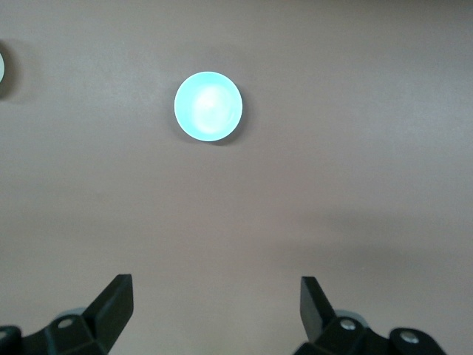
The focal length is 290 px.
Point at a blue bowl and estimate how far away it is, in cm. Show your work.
Position in the image: (208, 101)
Opposite edges: (174, 106), (242, 106)
Apparent span = 242 − 174 = 68 px
True span ≈ 12.1 cm
Depth = focal length × true span / apparent span = 290 × 12.1 / 68 = 51.6 cm
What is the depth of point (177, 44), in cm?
53.0
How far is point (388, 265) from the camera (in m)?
0.58
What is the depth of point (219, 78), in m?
0.51
